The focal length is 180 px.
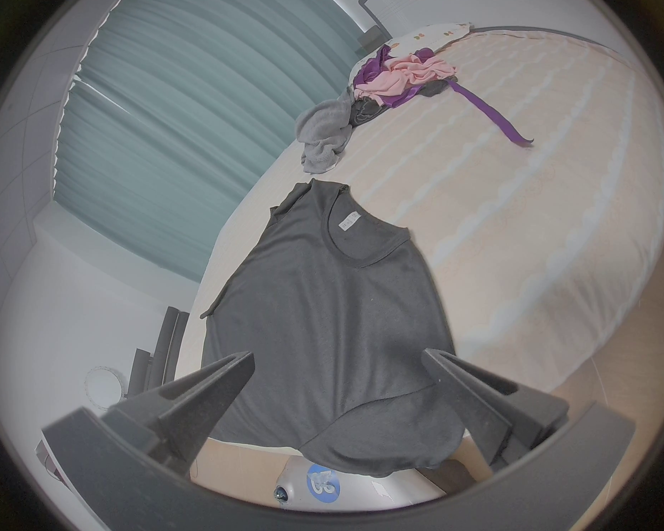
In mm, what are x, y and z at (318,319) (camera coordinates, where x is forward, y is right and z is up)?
(220, -16, -65)

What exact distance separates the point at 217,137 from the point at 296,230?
1566 mm

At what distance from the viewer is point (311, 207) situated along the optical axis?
0.349 metres

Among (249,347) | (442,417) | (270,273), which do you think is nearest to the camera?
(442,417)

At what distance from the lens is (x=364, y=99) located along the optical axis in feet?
1.273

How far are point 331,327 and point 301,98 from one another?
167.4cm

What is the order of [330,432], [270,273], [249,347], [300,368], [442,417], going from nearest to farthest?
[442,417] → [330,432] → [300,368] → [249,347] → [270,273]

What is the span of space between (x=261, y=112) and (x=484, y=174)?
64.98 inches

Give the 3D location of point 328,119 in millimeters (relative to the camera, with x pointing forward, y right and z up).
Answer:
(385, -9, 367)

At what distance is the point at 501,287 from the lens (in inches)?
4.19

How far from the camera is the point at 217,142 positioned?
3.966 ft

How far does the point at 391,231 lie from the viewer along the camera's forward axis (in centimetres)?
20.0

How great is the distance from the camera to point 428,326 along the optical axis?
5.14 inches

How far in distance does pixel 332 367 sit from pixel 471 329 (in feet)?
0.439

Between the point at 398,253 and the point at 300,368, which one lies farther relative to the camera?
the point at 300,368

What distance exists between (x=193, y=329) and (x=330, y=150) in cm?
88.8

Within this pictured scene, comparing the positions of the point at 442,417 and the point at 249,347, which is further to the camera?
the point at 249,347

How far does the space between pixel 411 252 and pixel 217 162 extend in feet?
5.972

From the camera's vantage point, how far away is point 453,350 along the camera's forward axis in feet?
0.371

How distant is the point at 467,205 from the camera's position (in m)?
0.150

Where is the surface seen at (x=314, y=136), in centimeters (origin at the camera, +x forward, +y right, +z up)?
(37.4, -4.2, 30.1)

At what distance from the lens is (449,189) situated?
17.2cm
